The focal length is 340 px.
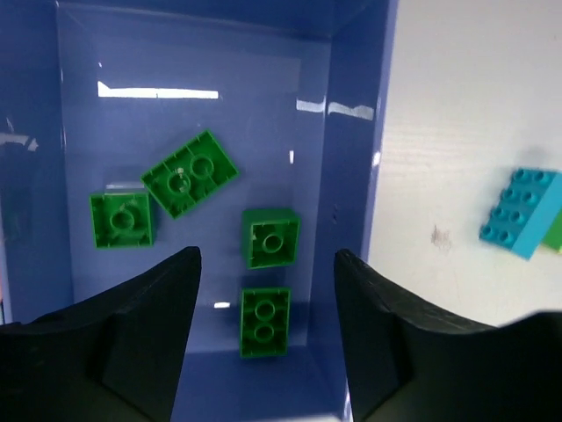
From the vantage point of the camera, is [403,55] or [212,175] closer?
[212,175]

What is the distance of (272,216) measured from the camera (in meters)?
0.213

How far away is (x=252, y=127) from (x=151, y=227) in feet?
0.282

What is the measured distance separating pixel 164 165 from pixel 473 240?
0.234 meters

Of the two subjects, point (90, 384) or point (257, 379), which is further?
point (257, 379)

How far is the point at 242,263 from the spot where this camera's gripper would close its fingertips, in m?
0.087

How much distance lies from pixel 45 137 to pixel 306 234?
0.530 ft

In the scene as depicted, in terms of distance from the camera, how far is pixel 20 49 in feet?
0.505

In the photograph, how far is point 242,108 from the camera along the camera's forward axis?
8.33 inches

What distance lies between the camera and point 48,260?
7.21 inches

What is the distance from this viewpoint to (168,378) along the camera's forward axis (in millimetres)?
108

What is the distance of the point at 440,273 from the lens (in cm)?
26.8

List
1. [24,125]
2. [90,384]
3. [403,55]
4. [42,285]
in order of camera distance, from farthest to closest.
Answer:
1. [403,55]
2. [42,285]
3. [24,125]
4. [90,384]

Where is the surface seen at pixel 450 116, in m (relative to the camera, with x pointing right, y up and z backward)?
(0.123, 0.071, -0.241)

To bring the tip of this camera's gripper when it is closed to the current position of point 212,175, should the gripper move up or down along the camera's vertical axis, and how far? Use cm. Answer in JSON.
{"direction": "up", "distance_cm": 4.0}

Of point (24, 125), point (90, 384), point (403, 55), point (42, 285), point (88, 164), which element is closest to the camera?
point (90, 384)

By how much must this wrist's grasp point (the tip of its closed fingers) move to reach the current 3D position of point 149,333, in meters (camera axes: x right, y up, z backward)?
(-0.030, -0.015, 0.056)

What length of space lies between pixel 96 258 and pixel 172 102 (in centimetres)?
10.7

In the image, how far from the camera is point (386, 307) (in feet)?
0.275

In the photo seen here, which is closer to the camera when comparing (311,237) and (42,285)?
(42,285)

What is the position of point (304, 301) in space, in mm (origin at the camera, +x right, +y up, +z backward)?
(19, -62, -248)

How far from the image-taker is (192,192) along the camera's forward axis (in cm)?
19.8

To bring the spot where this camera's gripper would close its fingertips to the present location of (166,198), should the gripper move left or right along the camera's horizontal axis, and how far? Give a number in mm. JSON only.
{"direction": "left", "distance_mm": 57}

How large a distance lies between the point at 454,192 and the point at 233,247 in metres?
0.168

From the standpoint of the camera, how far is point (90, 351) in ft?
0.212

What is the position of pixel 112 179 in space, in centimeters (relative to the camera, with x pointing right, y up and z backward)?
(-9.9, 2.2, -20.6)

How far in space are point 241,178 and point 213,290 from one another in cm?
7.9
